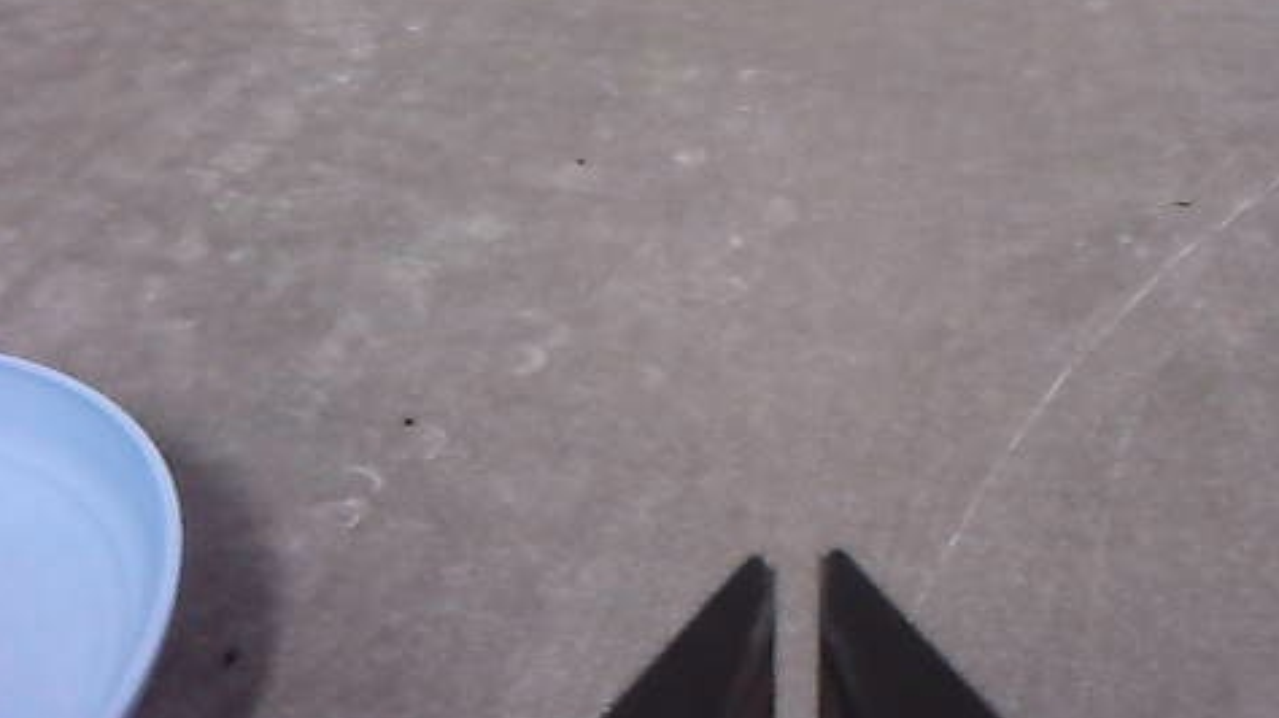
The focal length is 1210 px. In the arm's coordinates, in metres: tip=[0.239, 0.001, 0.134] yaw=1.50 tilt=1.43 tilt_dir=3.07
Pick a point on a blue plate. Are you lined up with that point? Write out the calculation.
Blue plate: at (12, 605)
Where the gripper would land if it went straight down: below the image
Gap right in the image ~ -0.168 m
Gap up in the image ~ 0.106 m
Image right, in the arm's axes = (cos(yaw), sin(yaw)) = (cos(1.50), sin(1.50)) = (0.071, 0.997)
Image up, in the arm's axes = (-sin(yaw), cos(yaw)) = (-0.997, 0.071)
Move = gap right * image right + gap up * image up = -0.168 * (0.071, 0.997) + 0.106 * (-0.997, 0.071) = (-0.118, -0.160) m
Goal = tip + move = (0.239, 0.001) + (-0.118, -0.160) = (0.121, -0.159) m
Distance to move = sqrt((-0.118)**2 + (-0.160)**2) = 0.199 m
Lined up (within 0.02 m)? 0.199 >= 0.02, so no
